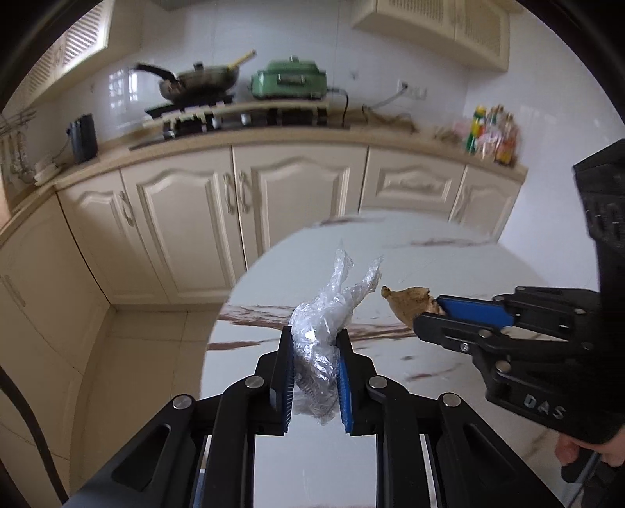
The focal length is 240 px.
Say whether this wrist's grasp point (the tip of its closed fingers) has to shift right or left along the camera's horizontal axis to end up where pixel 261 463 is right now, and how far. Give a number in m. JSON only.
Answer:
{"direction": "left", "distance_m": 0.037}

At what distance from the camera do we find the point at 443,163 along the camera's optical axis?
683 millimetres

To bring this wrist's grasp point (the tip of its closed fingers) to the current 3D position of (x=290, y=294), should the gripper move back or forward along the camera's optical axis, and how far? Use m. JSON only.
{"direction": "forward", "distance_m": 0.149}

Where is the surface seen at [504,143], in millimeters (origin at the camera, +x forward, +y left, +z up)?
(642, -751, 501)

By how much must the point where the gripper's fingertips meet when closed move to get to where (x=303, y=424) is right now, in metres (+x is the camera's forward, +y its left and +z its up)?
(0.033, 0.006, -0.081)

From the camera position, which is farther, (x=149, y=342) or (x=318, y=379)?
(x=149, y=342)

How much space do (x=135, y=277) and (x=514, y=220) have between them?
1.674m

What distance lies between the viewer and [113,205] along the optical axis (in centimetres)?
63.0

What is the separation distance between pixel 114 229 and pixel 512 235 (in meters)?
1.647

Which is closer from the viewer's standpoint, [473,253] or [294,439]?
[294,439]

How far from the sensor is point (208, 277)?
35.55 inches

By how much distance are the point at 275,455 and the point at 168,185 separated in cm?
75.6

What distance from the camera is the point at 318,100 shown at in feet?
2.082

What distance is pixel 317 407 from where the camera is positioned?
4.10 inches

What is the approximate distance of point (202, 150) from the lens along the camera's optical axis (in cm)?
58.7

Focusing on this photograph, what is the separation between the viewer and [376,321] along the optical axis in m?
0.240

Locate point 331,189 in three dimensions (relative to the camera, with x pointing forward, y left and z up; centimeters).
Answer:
(72.3, -6.1, 25.0)

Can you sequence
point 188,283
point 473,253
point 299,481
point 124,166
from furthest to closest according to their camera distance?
point 188,283, point 124,166, point 473,253, point 299,481

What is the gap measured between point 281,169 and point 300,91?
0.268 metres

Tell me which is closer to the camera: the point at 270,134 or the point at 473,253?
the point at 473,253

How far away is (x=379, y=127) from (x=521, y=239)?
2.583ft

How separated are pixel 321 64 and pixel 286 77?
0.476 meters

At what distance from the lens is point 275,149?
620 mm

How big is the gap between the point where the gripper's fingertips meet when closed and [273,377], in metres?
0.051

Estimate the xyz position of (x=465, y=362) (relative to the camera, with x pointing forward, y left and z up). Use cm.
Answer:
(19.9, -15.2, -8.9)

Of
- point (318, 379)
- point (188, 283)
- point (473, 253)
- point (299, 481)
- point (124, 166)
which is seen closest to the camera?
point (318, 379)

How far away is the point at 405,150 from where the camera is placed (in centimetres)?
65.0
